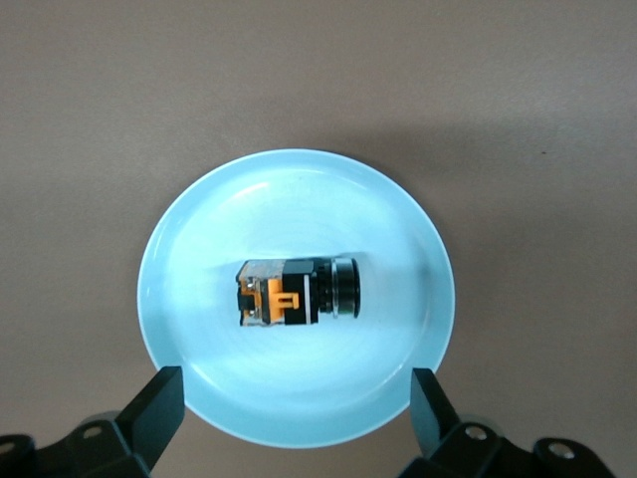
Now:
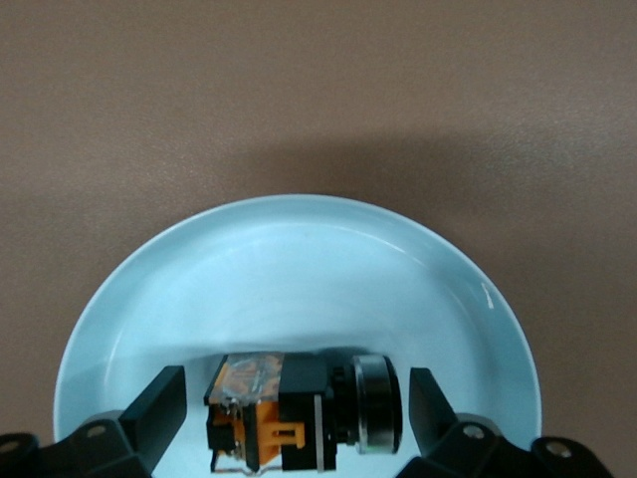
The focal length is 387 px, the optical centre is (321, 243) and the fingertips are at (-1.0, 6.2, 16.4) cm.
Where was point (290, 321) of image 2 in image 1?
[289, 237]
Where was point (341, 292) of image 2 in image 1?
[325, 218]
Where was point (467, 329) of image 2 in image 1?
[411, 245]
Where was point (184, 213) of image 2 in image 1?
[218, 163]
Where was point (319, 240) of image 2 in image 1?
[309, 182]
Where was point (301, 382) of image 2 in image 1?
[296, 268]
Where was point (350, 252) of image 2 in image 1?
[331, 190]
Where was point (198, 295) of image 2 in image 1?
[228, 220]
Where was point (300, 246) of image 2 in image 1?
[295, 186]
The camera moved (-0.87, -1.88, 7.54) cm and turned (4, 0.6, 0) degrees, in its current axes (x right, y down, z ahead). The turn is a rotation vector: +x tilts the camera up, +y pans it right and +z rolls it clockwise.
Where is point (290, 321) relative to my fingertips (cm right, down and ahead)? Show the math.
In image 1: (289, 237)
Lens distortion: small
Corrected for the turn = (289, 237) rotated by (-4, -0.6, 0) degrees = (285, 264)
Disparity in y = 264 - 321 = -57 px
Pixels from centre = 264 - 243 = 21 px
Depth = (focal length * move down - pixels from centre * move ahead) / disparity = (387 * (-1.88) - 21 * 7.54) / (-57) = (-727.56 - 158.34) / (-57) = -885.9 / (-57) = 15.5 cm
Right of the camera = (x - centre x) * depth / focal length = (290 - 321) * 15.5 / 387 = -1.2 cm
Down from the camera = (y - centre y) * depth / focal length = (321 - 243) * 15.5 / 387 = 3.1 cm
Offset = (right, down, depth) - fingertips = (-1.2, 3.1, 15.5) - (-1.0, 6.2, 16.4) = (-0.2, -3.1, -0.9) cm
Between the fingers? no
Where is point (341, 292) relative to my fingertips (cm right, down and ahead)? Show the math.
In image 1: (325, 218)
Lens distortion: small
Corrected for the turn = (325, 218) rotated by (-4, -0.6, 0) degrees = (321, 245)
Disparity in y = 245 - 292 = -47 px
Pixels from centre = 245 - 243 = 2 px
Depth = (focal length * move down - pixels from centre * move ahead) / disparity = (387 * (-1.88) - 2 * 7.54) / (-47) = (-727.56 - 15.08) / (-47) = -742.64 / (-47) = 15.8 cm
Right of the camera = (x - centre x) * depth / focal length = (341 - 321) * 15.8 / 387 = 0.8 cm
Down from the camera = (y - centre y) * depth / focal length = (292 - 243) * 15.8 / 387 = 2.0 cm
Offset = (right, down, depth) - fingertips = (0.8, 2.0, 15.8) - (-1.0, 6.2, 16.4) = (1.8, -4.2, -0.6) cm
Between the fingers? no
